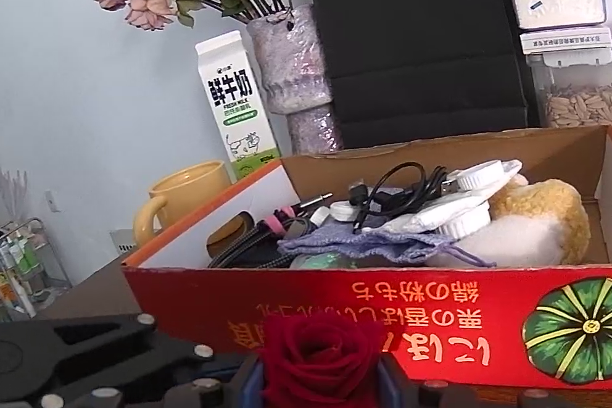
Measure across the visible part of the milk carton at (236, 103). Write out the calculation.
Real size ≈ 7.2 cm
Edge pixels: (212, 111), (260, 96)
Size in pixels = √((260 - 212)² + (111 - 96)²) = 50 px
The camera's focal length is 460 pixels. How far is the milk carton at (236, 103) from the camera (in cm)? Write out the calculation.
Distance from the camera = focal length · real size / size in pixels = 460 · 7.2 / 50 = 66.2 cm
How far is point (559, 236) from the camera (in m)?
0.240
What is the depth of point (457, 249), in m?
0.244
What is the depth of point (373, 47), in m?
0.538
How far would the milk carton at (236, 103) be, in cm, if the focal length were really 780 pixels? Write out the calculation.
Distance from the camera = focal length · real size / size in pixels = 780 · 7.2 / 50 = 112.3 cm
